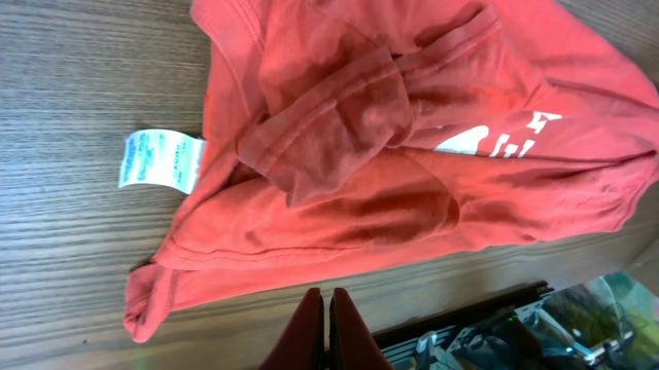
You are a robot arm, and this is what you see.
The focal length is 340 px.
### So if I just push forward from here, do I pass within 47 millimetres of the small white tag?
no

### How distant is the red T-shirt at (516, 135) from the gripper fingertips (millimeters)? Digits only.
255

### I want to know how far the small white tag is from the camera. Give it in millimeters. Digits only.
173

